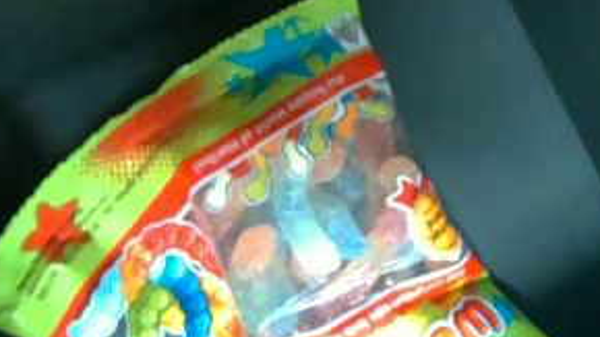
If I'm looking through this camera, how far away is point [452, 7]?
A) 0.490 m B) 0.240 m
B) 0.240 m

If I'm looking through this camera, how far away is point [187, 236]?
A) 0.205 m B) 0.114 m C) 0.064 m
A) 0.205 m

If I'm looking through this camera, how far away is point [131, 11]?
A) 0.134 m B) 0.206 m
B) 0.206 m

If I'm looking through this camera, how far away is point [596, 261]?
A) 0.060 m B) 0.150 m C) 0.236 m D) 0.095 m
C) 0.236 m

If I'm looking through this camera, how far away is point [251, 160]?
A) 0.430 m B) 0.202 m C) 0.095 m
B) 0.202 m

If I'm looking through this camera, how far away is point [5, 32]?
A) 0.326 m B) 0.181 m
B) 0.181 m

